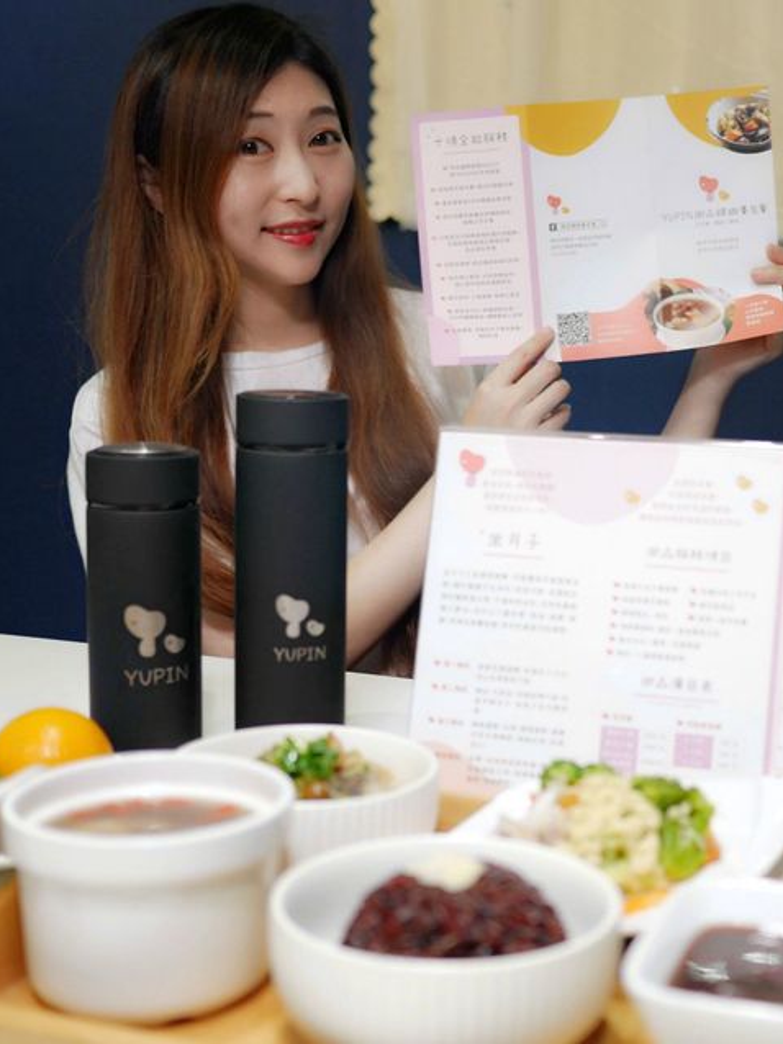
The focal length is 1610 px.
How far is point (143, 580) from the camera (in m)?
0.92
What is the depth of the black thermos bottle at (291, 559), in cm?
95.3
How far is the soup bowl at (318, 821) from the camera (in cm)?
75.2
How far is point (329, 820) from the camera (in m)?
0.72
